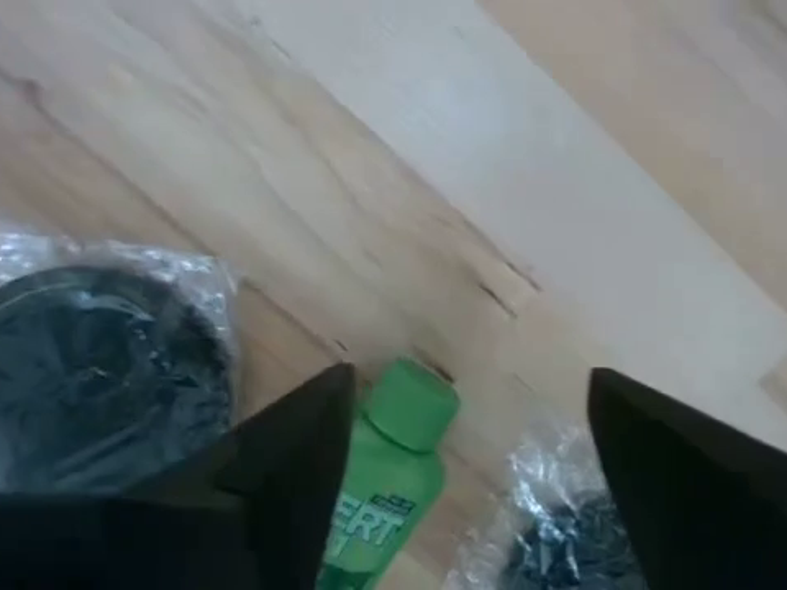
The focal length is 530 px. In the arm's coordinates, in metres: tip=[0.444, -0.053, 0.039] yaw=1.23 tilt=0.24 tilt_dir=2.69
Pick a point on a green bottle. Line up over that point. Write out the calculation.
Green bottle: at (394, 472)
Where the gripper would land: (453, 342)
Offset right in the picture: about -0.017 m
Offset up in the picture: about -0.029 m
Picture right, in the arm's axes = (cos(yaw), sin(yaw)) = (cos(1.23), sin(1.23)) = (0.334, 0.942)
Picture up, in the arm's axes = (-sin(yaw), cos(yaw)) = (-0.942, 0.334)
Move = offset right * picture right + offset up * picture up = -0.017 * (0.334, 0.942) + (-0.029) * (-0.942, 0.334) = (0.022, -0.026) m
Target = tip + move = (0.444, -0.053) + (0.022, -0.026) = (0.466, -0.079) m
Length of the move = sqrt(0.022^2 + (-0.026)^2) = 0.034 m
Lined up already (within 0.02 m)? 0.034 >= 0.02, so no
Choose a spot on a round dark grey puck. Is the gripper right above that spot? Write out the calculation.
Round dark grey puck: at (81, 384)
Where the gripper would land: (453, 342)
Offset right in the picture: about -0.102 m
Offset up in the picture: about -0.010 m
Picture right, in the arm's axes = (cos(yaw), sin(yaw)) = (cos(1.23), sin(1.23)) = (0.334, 0.942)
Picture up, in the arm's axes = (-sin(yaw), cos(yaw)) = (-0.942, 0.334)
Move = offset right * picture right + offset up * picture up = -0.102 * (0.334, 0.942) + (-0.010) * (-0.942, 0.334) = (-0.025, -0.099) m
Target = tip + move = (0.444, -0.053) + (-0.025, -0.099) = (0.419, -0.152) m
Length of the move = sqrt((-0.025)^2 + (-0.099)^2) = 0.102 m
Lined up (within 0.02 m)? 0.102 >= 0.02, so no
